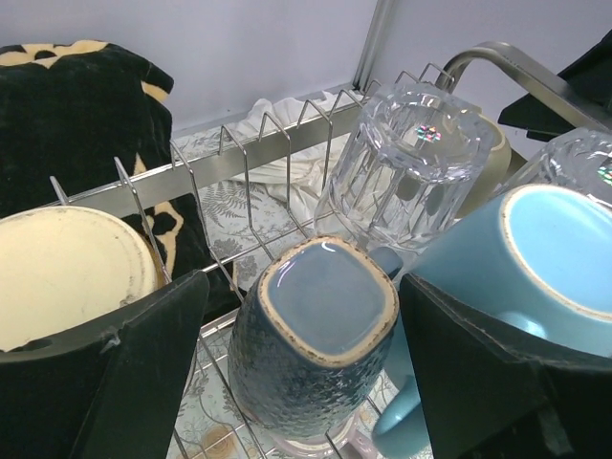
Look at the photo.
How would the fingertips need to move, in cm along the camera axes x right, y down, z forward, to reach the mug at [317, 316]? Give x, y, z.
(0.7, 0.6, -3.4)
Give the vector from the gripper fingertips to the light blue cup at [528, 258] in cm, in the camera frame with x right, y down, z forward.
(7.6, -1.1, -2.8)
